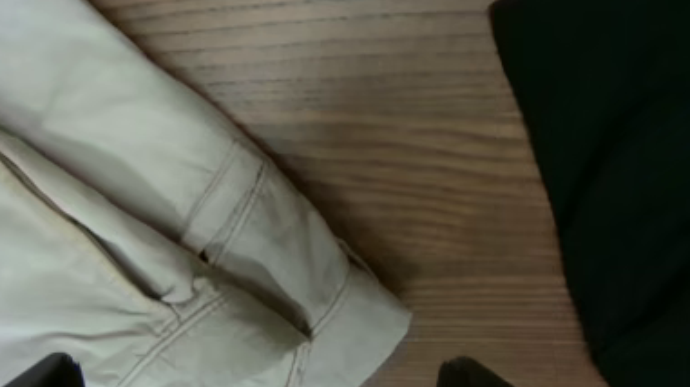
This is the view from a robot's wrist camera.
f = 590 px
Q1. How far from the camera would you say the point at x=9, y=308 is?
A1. 0.281m

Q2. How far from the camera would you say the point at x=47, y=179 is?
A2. 0.270m

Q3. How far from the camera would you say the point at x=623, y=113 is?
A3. 0.277m

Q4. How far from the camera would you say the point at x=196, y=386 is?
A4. 0.290m

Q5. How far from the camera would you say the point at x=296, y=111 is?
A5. 0.282m

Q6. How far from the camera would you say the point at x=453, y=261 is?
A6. 0.304m

